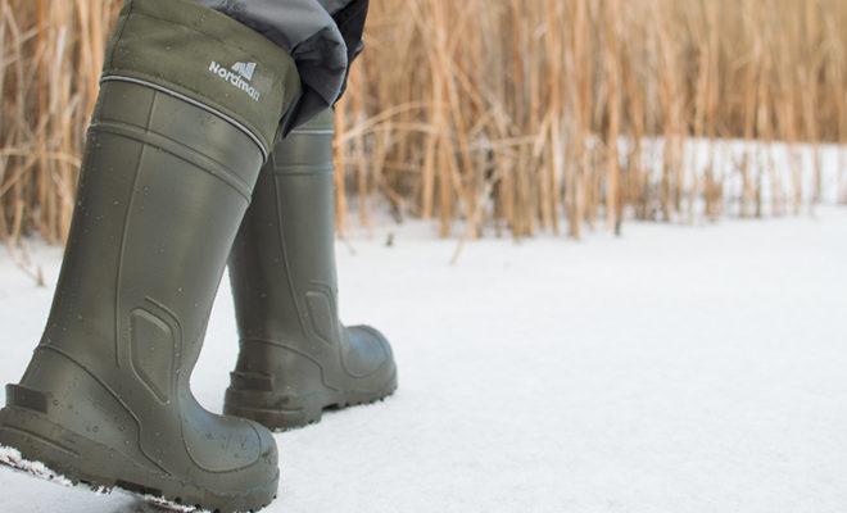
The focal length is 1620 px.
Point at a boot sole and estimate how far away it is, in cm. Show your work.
Position in the image: (299, 405)
Edges: (223, 412), (395, 390)
Span in pixels = √((395 − 223)² + (412 − 390)²) = 173 px
True span ≈ 20.0 cm
Distance = focal length × true span / span in pixels = 1620 × 20.0 / 173 = 187.3 cm
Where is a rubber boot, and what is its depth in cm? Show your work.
Position in the image: (297, 298)
Edges: (289, 136), (304, 423)
Span in pixels = √((304 − 289)² + (423 − 136)²) = 287 px
True span ≈ 33.1 cm
Distance = focal length × true span / span in pixels = 1620 × 33.1 / 287 = 186.8 cm
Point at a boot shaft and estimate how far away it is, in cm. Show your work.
Position in the image: (289, 244)
Edges: (279, 339), (307, 123)
Span in pixels = √((307 − 279)² + (339 − 123)²) = 218 px
True span ≈ 24.9 cm
Distance = focal length × true span / span in pixels = 1620 × 24.9 / 218 = 185.0 cm
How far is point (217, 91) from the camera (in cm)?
150.7
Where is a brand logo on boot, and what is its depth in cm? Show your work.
Position in the image: (238, 77)
Edges: (212, 62), (261, 94)
Span in pixels = √((261 − 212)² + (94 − 62)²) = 59 px
True span ≈ 5.5 cm
Distance = focal length × true span / span in pixels = 1620 × 5.5 / 59 = 151.0 cm
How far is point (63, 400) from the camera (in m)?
1.478
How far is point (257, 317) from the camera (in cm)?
186.1
